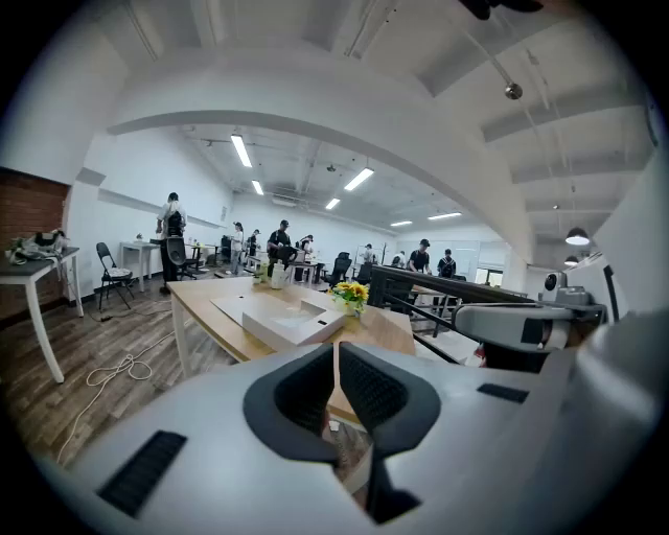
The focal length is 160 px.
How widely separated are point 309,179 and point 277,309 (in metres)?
5.021

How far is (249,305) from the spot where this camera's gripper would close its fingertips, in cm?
67.9

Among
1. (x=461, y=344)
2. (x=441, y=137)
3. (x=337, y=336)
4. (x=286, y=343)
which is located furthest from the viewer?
(x=461, y=344)

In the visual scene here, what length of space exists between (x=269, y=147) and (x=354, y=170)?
2.256 metres

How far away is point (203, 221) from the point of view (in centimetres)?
367.4

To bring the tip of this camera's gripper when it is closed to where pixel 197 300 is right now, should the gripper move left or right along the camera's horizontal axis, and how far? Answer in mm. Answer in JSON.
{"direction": "left", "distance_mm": 599}

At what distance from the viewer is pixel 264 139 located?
2772mm

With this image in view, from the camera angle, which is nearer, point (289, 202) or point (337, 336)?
point (337, 336)

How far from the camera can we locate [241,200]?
504.9cm

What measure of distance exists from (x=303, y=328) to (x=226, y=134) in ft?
13.299

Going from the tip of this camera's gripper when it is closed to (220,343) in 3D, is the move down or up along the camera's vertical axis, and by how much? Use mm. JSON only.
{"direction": "down", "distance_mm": 183}

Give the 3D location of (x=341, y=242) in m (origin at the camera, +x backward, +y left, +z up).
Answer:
(-5.914, -0.263, 0.882)

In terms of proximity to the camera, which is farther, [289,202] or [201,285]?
[289,202]

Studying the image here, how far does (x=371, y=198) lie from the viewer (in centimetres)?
536.3

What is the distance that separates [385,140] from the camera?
1.317 metres

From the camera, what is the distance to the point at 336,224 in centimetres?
586.9

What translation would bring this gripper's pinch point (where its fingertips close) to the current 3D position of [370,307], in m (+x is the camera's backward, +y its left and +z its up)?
(-0.875, -0.225, -0.214)

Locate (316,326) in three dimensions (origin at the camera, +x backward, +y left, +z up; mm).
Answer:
(-477, 57, -190)

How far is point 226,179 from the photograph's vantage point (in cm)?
418.7

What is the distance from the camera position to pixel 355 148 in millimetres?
1409

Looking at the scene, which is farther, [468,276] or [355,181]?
[468,276]

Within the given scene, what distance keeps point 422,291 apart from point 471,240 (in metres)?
3.964

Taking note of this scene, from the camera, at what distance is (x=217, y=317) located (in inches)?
19.01

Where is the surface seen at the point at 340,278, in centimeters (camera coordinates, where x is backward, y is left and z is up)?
(-357.3, -13.4, -27.9)

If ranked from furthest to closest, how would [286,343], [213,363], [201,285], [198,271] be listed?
[198,271] > [213,363] > [201,285] > [286,343]

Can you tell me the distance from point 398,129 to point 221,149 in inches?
156.15

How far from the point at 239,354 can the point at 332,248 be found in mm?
5561
